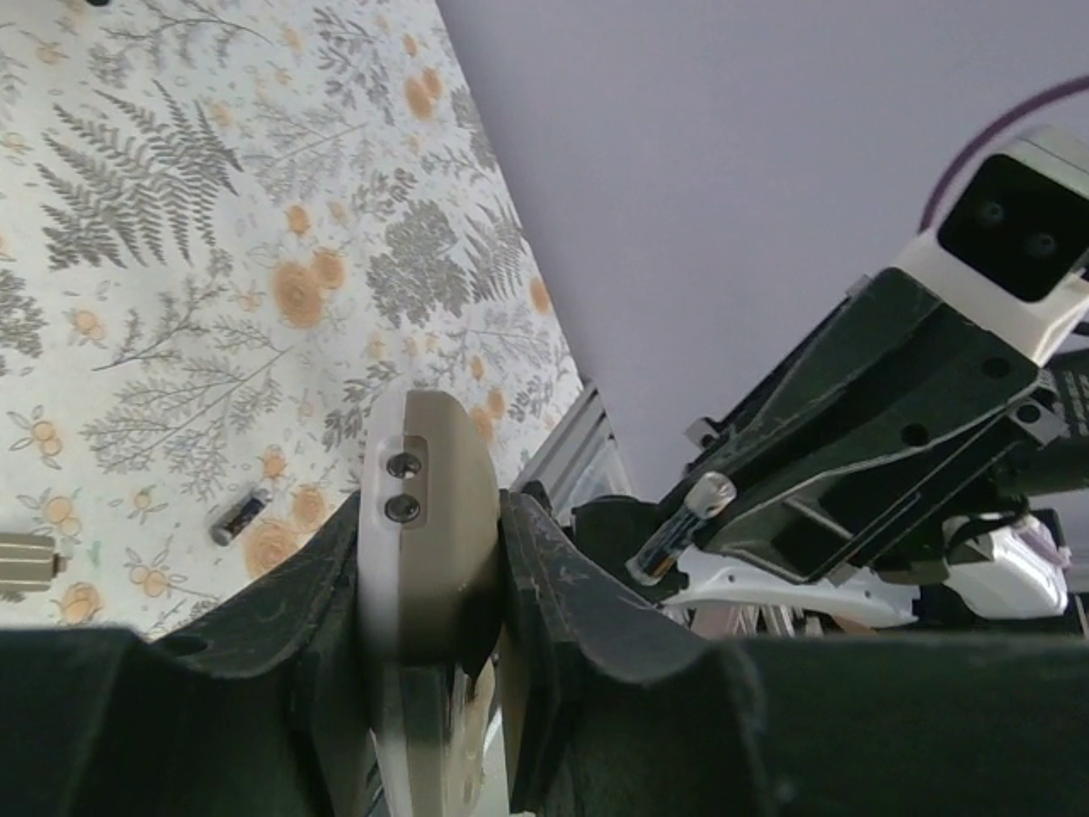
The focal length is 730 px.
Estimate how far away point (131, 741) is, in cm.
3.7
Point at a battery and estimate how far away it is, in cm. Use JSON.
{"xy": [250, 506], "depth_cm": 41.4}
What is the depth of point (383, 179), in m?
0.596
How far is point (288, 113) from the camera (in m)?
0.514
